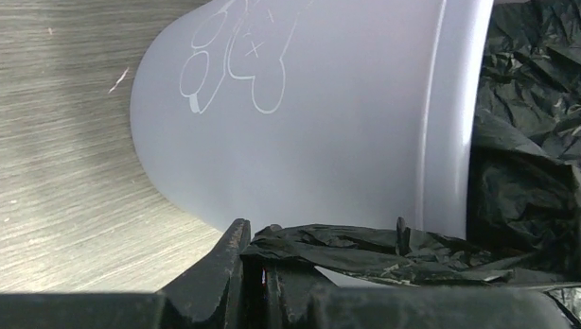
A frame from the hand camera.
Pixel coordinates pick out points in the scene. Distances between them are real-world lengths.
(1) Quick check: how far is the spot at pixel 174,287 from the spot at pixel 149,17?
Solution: 28.9 cm
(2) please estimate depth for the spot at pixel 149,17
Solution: 32.0 cm
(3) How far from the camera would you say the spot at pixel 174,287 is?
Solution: 8.4 cm
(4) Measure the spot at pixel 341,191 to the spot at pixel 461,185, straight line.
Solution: 4.7 cm
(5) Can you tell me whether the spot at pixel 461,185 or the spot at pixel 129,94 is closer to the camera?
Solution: the spot at pixel 461,185
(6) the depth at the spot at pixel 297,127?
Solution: 16.3 cm
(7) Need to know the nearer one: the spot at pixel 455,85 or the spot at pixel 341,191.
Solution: the spot at pixel 455,85
